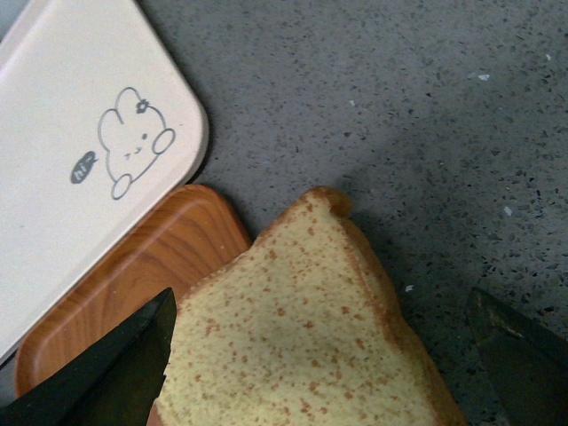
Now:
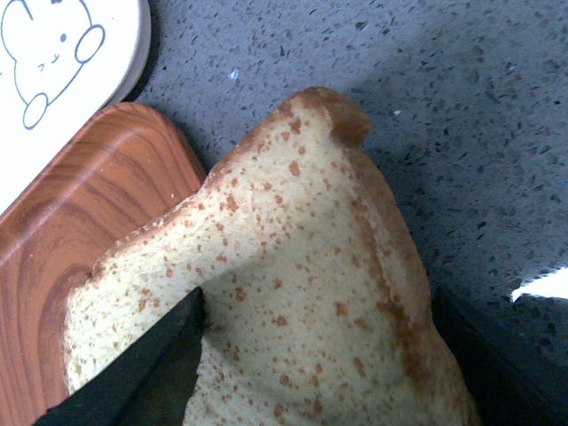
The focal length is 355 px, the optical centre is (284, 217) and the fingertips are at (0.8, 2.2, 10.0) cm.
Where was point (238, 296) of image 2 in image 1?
[279, 313]
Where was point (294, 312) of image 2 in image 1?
[317, 317]
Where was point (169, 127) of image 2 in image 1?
[221, 200]
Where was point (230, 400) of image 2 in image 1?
[277, 388]
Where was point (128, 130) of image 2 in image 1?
[191, 201]
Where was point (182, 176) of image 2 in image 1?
[229, 233]
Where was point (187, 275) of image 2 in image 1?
[240, 303]
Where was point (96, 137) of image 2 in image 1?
[168, 206]
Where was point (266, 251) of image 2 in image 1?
[296, 282]
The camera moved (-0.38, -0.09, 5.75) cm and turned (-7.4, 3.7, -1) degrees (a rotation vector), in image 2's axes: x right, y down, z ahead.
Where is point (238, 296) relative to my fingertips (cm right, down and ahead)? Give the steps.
In image 1: (279, 313)
Lens distortion: small
Without the rotation = (279, 313) rotated by (7.4, -3.7, 1) degrees = (255, 265)
Disparity in y = 265 - 296 = -31 px
Pixels from centre = 265 - 217 = 48 px
Depth = (focal length * move down - pixels from centre * move ahead) / disparity = (355 * (-0.09) - 48 * 5.75) / (-31) = (-31.95 - 276) / (-31) = -307.95 / (-31) = 9.9 cm
Right of the camera = (x - centre x) * depth / focal length = (238 - 284) * 9.9 / 355 = -1.3 cm
Down from the camera = (y - centre y) * depth / focal length = (296 - 217) * 9.9 / 355 = 2.2 cm
From the fingertips = (right, down, depth) - fingertips = (-1.3, 2.2, 9.9) - (0.8, 2.2, 10.0) = (-2.1, 0.0, -0.1) cm
Would closing now pinch that exact spot? maybe
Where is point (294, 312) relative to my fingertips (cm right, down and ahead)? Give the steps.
In image 1: (317, 317)
Lens distortion: small
Without the rotation = (317, 317) rotated by (7.4, -3.7, 1) degrees = (292, 269)
Disparity in y = 269 - 312 = -43 px
Pixels from centre = 269 - 217 = 52 px
Depth = (focal length * move down - pixels from centre * move ahead) / disparity = (355 * (-0.09) - 52 * 5.75) / (-43) = (-31.95 - 299) / (-43) = -330.95 / (-43) = 7.7 cm
Right of the camera = (x - centre x) * depth / focal length = (294 - 284) * 7.7 / 355 = 0.2 cm
Down from the camera = (y - centre y) * depth / focal length = (312 - 217) * 7.7 / 355 = 2.1 cm
From the fingertips = (right, down, depth) - fingertips = (0.2, 2.1, 7.7) - (0.8, 2.2, 10.0) = (-0.6, -0.1, -2.3) cm
Would closing now pinch that exact spot? maybe
